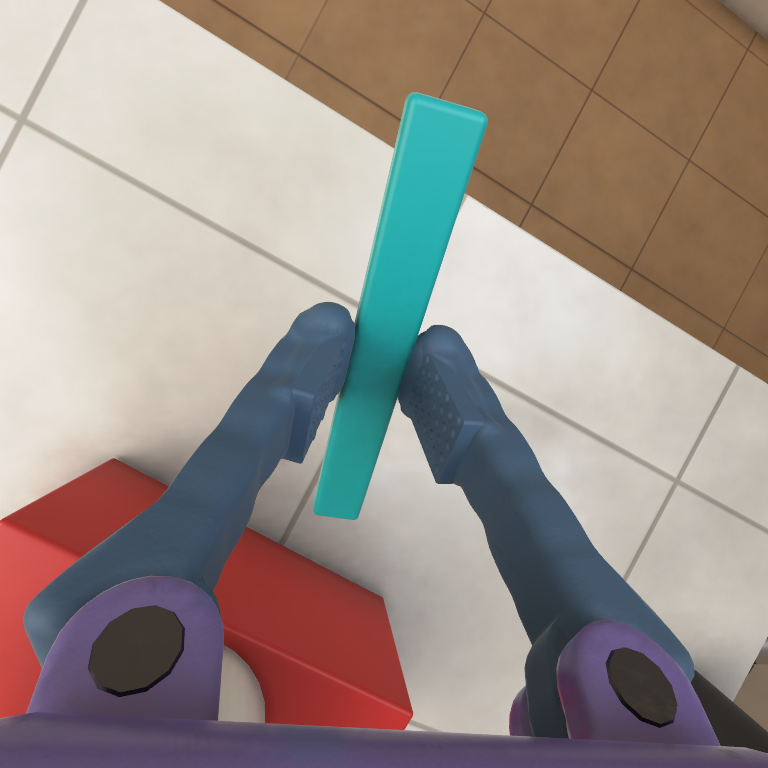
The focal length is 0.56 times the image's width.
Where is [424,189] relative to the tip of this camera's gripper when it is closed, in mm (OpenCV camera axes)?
(11, -36, -33)

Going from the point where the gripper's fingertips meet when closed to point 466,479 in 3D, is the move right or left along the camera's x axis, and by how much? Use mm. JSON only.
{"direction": "right", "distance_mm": 22}

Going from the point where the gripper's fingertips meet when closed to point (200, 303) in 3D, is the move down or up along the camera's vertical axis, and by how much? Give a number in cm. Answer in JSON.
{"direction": "up", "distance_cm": 3.6}

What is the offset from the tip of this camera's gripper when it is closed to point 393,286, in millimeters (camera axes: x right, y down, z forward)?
(4, -17, -20)

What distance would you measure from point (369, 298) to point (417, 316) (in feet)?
0.046

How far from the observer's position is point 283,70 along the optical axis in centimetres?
92.9

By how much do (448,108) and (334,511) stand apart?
134 millimetres

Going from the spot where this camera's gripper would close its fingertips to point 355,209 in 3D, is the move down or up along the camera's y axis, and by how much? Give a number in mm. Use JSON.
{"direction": "up", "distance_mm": 92}

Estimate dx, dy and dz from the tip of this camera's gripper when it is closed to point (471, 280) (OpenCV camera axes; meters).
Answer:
(0.055, -0.054, 0.133)

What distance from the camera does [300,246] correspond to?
0.828 feet

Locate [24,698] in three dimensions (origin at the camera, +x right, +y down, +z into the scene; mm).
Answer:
(-134, 117, 165)

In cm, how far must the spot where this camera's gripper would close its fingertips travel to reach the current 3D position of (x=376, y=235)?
3.8

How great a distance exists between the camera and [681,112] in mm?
1068

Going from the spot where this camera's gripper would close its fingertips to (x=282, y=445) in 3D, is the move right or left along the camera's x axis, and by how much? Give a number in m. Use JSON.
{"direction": "left", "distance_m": 0.021}

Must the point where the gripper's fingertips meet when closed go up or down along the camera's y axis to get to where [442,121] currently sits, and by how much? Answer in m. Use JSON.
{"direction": "up", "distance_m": 0.047}

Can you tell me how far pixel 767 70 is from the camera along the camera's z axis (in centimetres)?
109.2

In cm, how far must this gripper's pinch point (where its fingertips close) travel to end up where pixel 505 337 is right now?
16.1

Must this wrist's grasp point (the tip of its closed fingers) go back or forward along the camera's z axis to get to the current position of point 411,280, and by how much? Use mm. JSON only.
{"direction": "back", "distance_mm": 21}

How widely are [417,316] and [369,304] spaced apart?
14 millimetres

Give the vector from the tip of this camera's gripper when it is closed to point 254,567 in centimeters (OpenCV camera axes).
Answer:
(-6.3, 10.1, 8.8)
